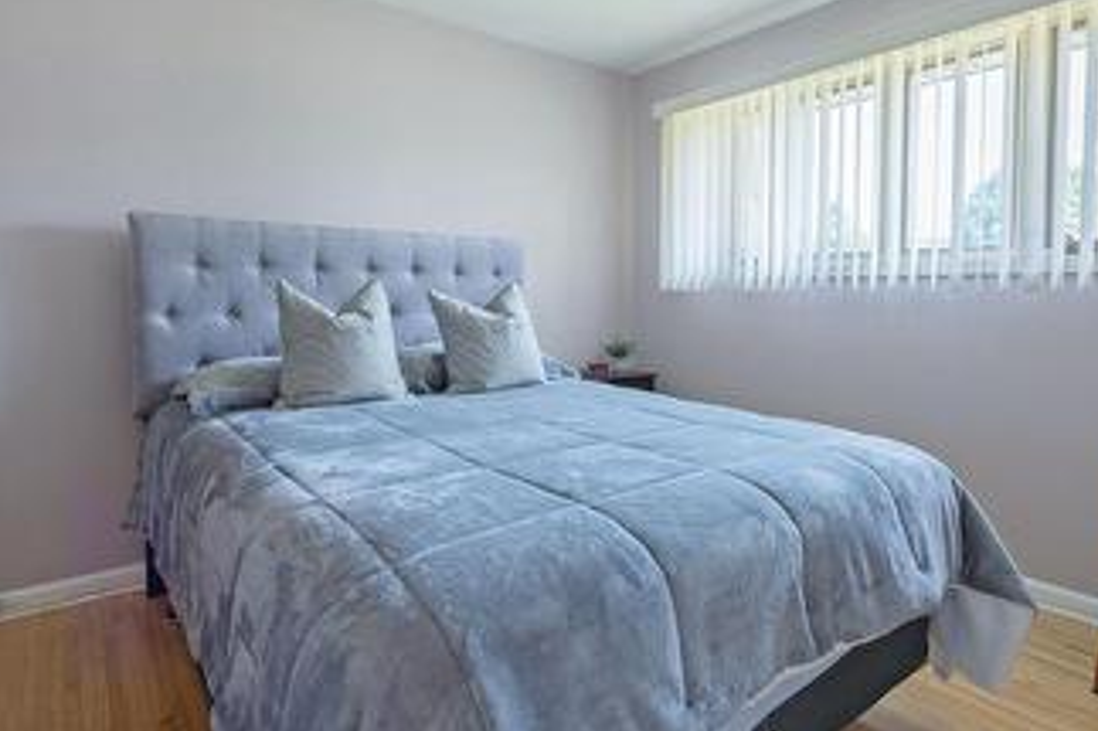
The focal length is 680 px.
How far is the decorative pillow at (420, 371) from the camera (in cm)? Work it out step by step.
Opposite edges: (423, 343), (423, 394)
Real size ≈ 19.6 cm
Size in pixels = 394 - 343 = 51 px
Depth = focal length · real size / size in pixels = 680 · 19.6 / 51 = 261.3 cm
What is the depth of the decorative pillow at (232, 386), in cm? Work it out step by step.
Opposite edges: (172, 394), (279, 375)
Real size ≈ 35.4 cm
Size in pixels = √((279 - 172)² + (394 - 375)²) = 109 px
Depth = focal length · real size / size in pixels = 680 · 35.4 / 109 = 220.8 cm
